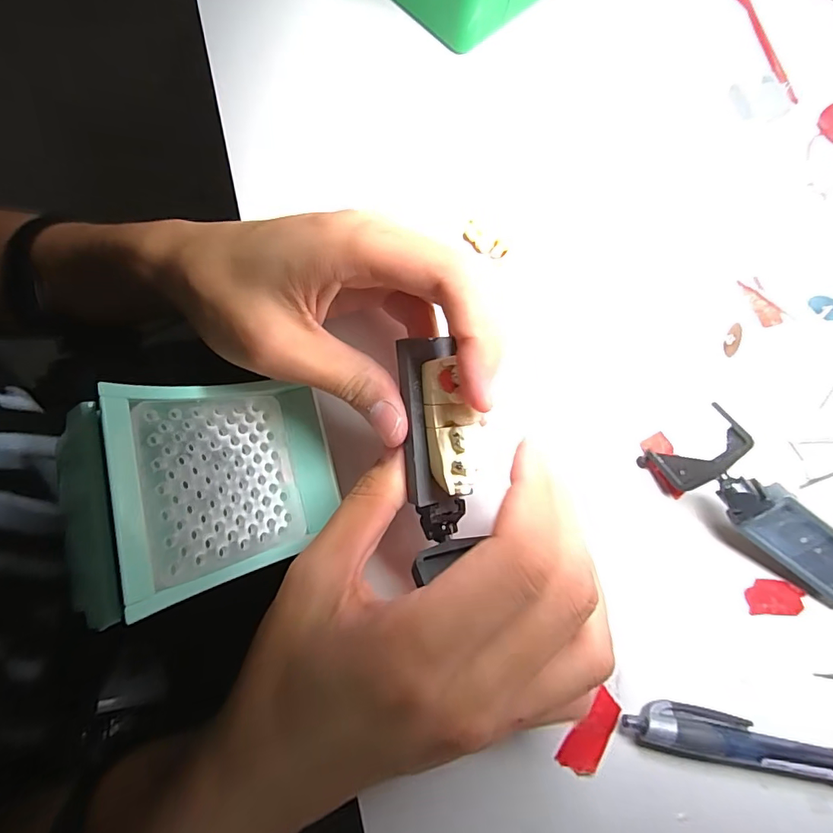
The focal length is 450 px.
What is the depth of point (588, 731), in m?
0.184
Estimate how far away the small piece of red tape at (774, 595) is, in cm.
20.2
